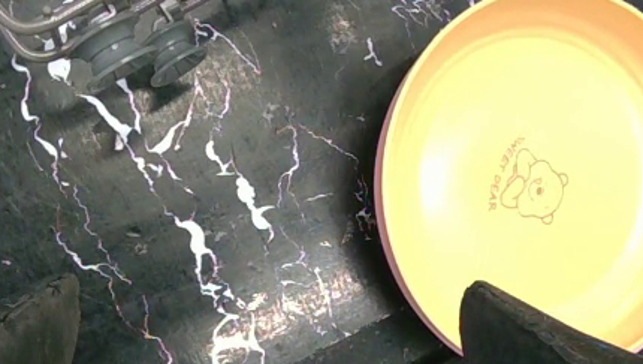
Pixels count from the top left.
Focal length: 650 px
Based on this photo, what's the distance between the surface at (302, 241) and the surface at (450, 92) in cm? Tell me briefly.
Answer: Just about 10.8 cm.
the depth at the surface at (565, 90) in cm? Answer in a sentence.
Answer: It's roughly 36.3 cm from the lens.
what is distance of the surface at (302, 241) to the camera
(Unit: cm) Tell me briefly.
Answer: 33.3 cm or so.
